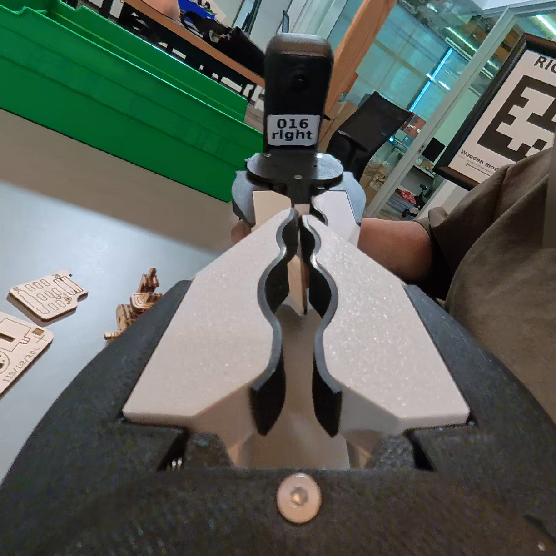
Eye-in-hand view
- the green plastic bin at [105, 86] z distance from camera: 0.365 m
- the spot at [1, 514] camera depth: 0.059 m
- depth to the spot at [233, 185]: 0.250 m
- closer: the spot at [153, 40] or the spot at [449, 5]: the spot at [153, 40]
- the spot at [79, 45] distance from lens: 0.337 m
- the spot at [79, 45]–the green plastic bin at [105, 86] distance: 0.039 m
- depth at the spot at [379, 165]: 4.383 m
